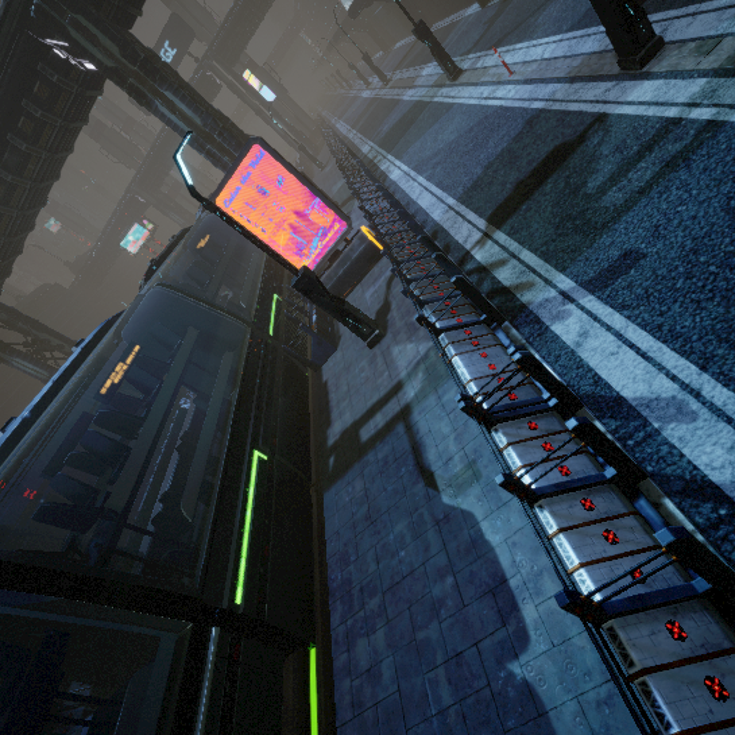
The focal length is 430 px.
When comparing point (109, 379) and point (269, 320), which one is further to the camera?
point (269, 320)

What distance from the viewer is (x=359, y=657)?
5.78 metres

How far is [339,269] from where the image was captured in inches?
551

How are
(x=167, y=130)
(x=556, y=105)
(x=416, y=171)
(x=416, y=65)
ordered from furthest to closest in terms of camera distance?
1. (x=167, y=130)
2. (x=416, y=65)
3. (x=416, y=171)
4. (x=556, y=105)

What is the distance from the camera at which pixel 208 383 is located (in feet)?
42.8

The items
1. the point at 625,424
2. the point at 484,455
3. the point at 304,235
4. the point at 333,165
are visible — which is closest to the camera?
the point at 625,424

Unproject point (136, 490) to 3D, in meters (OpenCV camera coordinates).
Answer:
(-3.96, 2.13, 7.36)

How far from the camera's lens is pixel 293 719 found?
6546 millimetres

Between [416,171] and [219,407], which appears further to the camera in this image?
[416,171]

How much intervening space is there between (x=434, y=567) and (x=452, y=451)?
1750 mm

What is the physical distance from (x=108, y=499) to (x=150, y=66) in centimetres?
1590

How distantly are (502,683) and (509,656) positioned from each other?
10.1 inches

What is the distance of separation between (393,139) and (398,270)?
15760 mm

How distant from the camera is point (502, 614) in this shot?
4.61 meters

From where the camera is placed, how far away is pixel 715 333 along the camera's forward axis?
15.1ft

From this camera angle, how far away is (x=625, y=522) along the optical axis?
384 centimetres

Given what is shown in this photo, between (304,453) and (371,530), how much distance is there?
11.4 ft

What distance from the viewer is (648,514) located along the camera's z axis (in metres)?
3.93

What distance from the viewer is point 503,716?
4.03 m

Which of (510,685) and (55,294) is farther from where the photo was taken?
(55,294)

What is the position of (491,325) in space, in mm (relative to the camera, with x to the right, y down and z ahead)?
(2110, -688, 7356)

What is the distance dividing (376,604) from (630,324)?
515 cm

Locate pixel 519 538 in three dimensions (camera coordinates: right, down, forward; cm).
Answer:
(180, 203, 496)
